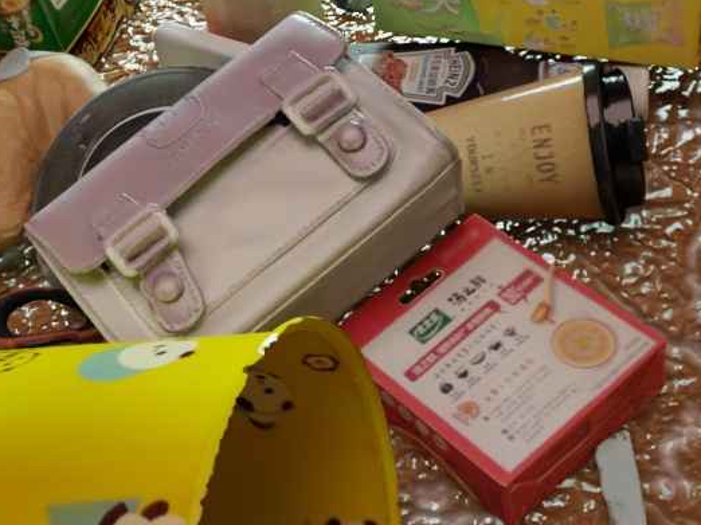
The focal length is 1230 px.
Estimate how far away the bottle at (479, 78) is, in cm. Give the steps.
Edges: (361, 62), (650, 74)
Actual span ≈ 18.0 cm
Span in the image = √((650 - 361)² + (74 - 62)²) = 289 px
Distance = focal length × actual span / span in the image = 1230 × 18.0 / 289 = 76.6 cm
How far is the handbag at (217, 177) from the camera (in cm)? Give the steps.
Edges: (99, 332), (394, 90)
Actual span ≈ 20.2 cm
Span in the image = √((394 - 99)² + (332 - 90)²) = 382 px
Distance = focal length × actual span / span in the image = 1230 × 20.2 / 382 = 65.0 cm
